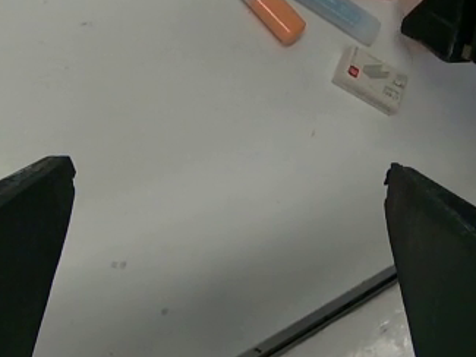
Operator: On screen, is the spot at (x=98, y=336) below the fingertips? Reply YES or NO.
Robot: YES
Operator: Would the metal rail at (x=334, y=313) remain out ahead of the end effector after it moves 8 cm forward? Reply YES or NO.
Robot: NO
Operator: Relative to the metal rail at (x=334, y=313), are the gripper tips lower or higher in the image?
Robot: higher
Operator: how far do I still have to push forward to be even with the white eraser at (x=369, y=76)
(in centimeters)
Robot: 21.4 cm
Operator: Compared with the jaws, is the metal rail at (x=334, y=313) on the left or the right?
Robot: right
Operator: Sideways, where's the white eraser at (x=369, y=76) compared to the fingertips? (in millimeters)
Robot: 95 mm right
